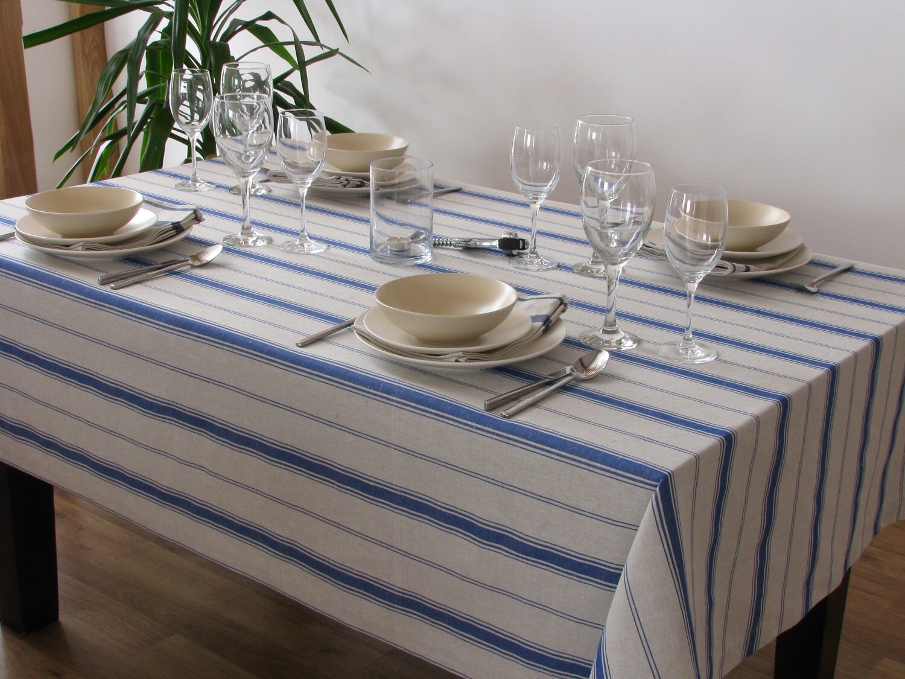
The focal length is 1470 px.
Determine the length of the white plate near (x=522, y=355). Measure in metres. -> It comes to about 0.241 metres.
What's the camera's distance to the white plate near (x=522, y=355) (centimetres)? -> The white plate near (x=522, y=355) sits about 175.0 centimetres away.
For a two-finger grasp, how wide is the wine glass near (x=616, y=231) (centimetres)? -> 7.1 centimetres wide.
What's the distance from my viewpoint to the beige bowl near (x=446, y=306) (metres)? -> The depth is 1.847 metres.
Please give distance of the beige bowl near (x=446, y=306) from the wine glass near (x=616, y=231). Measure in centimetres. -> ~24.2 centimetres
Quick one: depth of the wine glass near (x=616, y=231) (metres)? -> I'd say 1.749 metres.
